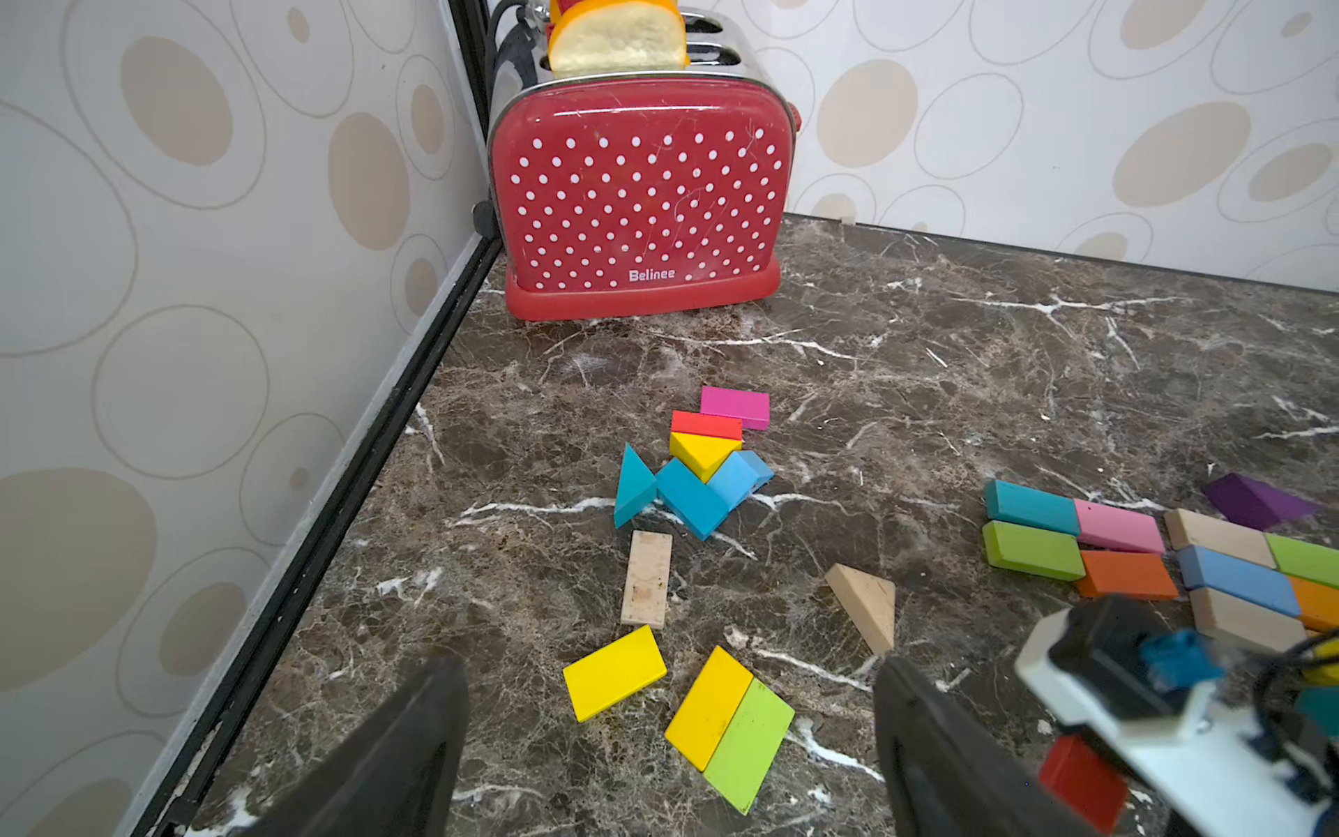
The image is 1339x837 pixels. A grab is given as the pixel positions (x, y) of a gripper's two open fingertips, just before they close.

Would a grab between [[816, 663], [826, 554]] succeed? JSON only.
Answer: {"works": false, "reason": "slips"}

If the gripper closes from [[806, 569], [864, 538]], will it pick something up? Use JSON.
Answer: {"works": false, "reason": "slips"}

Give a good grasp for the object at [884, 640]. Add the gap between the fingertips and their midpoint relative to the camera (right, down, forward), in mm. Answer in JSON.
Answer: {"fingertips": [[816, 601], [900, 605]], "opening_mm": 60, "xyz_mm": [138, 123, 332]}

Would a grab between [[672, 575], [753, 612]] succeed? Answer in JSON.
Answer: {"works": false, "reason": "finger_hits_object"}

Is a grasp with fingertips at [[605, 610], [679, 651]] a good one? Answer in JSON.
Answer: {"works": true}

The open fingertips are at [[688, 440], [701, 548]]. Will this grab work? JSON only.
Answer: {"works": true}

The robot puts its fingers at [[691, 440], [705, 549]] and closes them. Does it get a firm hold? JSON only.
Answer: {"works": true}

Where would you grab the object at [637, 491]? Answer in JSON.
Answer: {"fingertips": [[664, 442], [726, 534]]}

